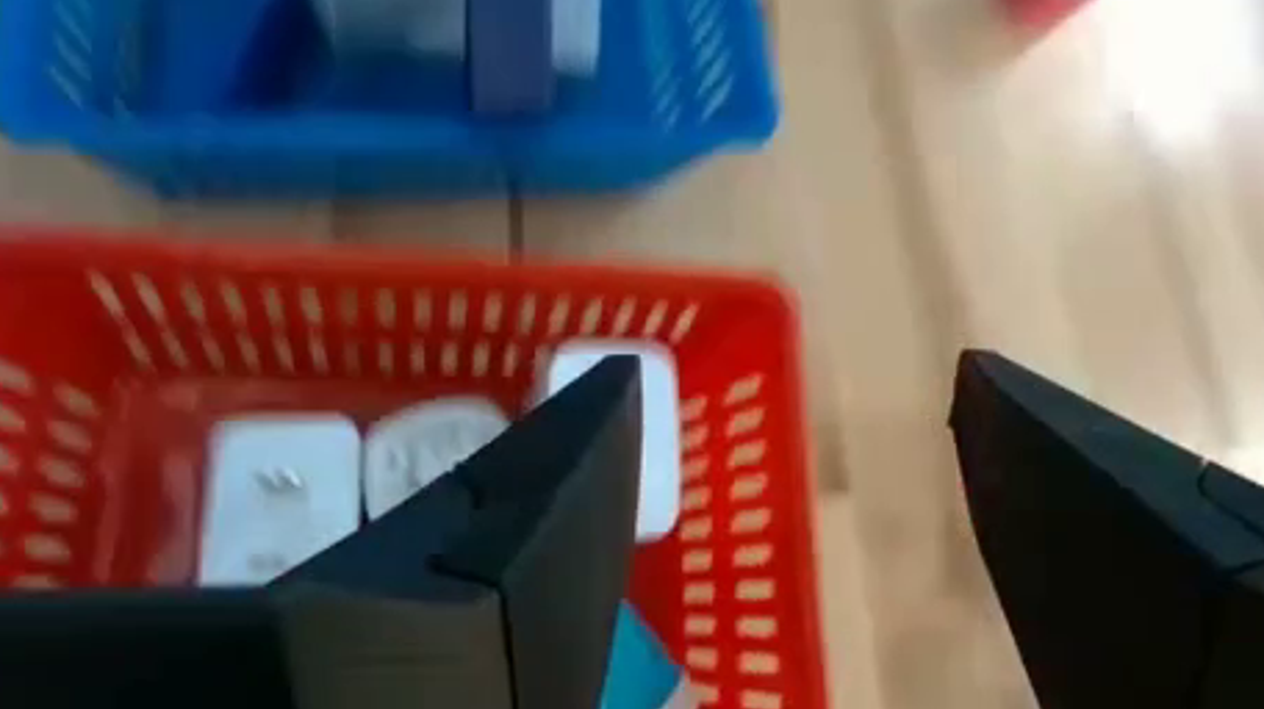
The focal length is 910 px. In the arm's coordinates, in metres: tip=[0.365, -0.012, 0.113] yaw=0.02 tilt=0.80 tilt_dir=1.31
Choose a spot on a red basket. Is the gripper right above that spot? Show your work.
Red basket: pixel (84, 328)
Where the gripper would land: (665, 492)
Error right in the image ≈ -0.114 m
Error up in the image ≈ 0.026 m
Image right, in the arm's axes = (cos(yaw), sin(yaw)) = (cos(0.02), sin(0.02)) = (1.000, 0.020)
Image up, in the arm's axes = (-sin(yaw), cos(yaw)) = (-0.020, 1.000)
Move = error right × image right + error up × image up = -0.114 × (1.000, 0.020) + 0.026 × (-0.020, 1.000) = (-0.115, 0.024) m
New position = tip + move = (0.365, -0.012) + (-0.115, 0.024) = (0.250, 0.012) m
Distance to move = √((-0.115)² + 0.024²) = 0.117 m
Lined up (within 0.02 m)? 0.117 ≥ 0.02, so no
